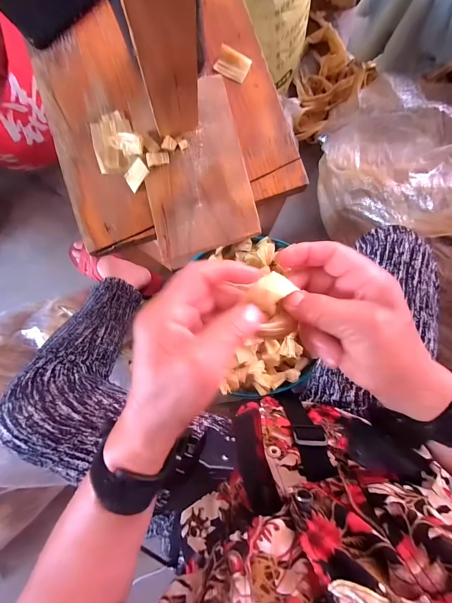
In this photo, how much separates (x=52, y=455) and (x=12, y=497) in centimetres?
34.0

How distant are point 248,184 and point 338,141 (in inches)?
17.23

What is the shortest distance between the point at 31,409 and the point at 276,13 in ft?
2.520

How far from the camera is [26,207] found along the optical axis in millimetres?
767

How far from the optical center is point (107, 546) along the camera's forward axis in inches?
7.74

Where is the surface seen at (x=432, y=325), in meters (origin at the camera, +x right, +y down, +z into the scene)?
(0.261, 0.031, 0.354)

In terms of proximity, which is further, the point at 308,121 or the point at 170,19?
the point at 308,121

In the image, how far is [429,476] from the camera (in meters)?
0.295

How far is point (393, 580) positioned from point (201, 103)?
15.93 inches

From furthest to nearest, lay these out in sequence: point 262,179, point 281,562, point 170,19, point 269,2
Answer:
point 269,2, point 262,179, point 281,562, point 170,19

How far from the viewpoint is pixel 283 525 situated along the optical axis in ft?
0.703

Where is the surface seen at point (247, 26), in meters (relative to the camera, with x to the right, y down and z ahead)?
(0.022, -0.289, 0.294)

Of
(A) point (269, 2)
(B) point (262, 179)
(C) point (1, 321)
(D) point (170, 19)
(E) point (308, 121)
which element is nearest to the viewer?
(D) point (170, 19)

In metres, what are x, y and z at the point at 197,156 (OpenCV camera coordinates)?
(-0.029, -0.145, 0.279)

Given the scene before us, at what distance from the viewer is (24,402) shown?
0.348 meters

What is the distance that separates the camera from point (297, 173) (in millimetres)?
287

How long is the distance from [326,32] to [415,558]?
3.315ft

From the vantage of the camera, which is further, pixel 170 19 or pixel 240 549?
pixel 240 549

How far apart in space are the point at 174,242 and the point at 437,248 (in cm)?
47.0

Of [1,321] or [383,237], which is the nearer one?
[383,237]

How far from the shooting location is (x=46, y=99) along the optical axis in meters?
0.292

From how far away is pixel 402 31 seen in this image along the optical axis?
54.3 cm

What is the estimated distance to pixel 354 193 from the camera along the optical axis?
55.0 centimetres
